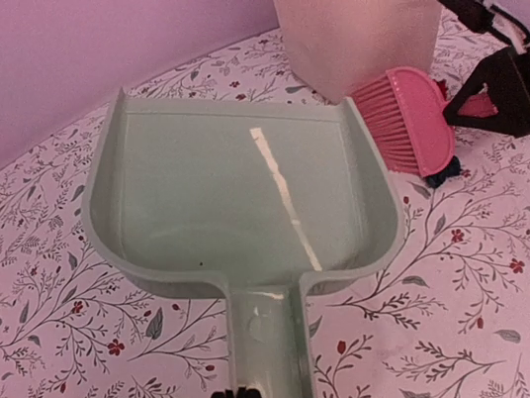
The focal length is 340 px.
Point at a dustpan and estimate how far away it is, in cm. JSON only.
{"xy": [260, 207], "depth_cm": 16.4}
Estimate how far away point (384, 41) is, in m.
0.306
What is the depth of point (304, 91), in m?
0.451
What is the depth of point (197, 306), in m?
0.320
